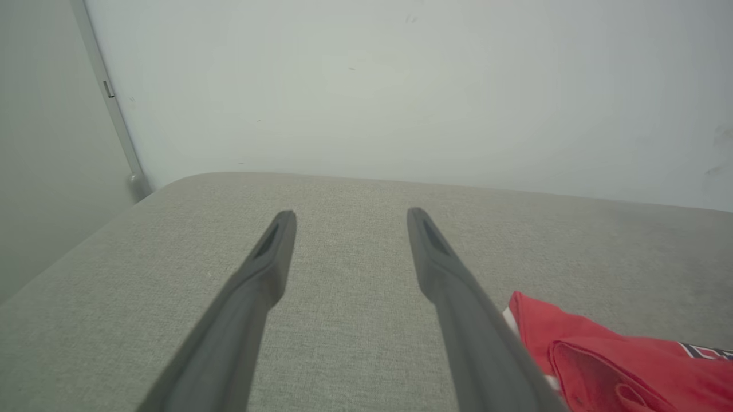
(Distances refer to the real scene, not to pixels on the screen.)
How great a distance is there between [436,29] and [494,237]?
0.418m

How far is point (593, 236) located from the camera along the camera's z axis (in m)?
0.355

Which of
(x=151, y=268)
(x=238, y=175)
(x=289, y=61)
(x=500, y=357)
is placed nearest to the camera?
(x=500, y=357)

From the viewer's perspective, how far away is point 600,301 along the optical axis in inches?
10.18

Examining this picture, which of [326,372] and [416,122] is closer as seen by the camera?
[326,372]

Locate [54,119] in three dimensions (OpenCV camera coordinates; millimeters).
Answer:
(-613, -149, 527)

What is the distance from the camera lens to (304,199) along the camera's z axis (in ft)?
1.349

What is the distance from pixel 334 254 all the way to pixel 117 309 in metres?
0.198

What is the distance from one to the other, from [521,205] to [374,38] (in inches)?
16.20

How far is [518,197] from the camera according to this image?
1.479 ft

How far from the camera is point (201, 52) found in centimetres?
58.9

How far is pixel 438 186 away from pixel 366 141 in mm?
239

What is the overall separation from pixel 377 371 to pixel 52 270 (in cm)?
35.3

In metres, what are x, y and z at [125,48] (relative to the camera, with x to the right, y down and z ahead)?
(-0.524, -0.323, 0.596)

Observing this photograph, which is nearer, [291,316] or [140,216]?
[291,316]

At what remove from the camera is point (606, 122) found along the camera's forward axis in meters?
0.590

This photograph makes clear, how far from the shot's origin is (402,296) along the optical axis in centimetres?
25.8

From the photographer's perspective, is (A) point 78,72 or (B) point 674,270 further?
(A) point 78,72

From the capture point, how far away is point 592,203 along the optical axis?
17.54 inches

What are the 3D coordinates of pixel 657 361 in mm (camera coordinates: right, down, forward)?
(199, 113, 178)

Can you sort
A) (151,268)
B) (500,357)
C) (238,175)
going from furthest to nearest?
(238,175)
(151,268)
(500,357)

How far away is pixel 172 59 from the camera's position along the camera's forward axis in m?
0.601

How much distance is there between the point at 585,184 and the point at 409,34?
1.763ft
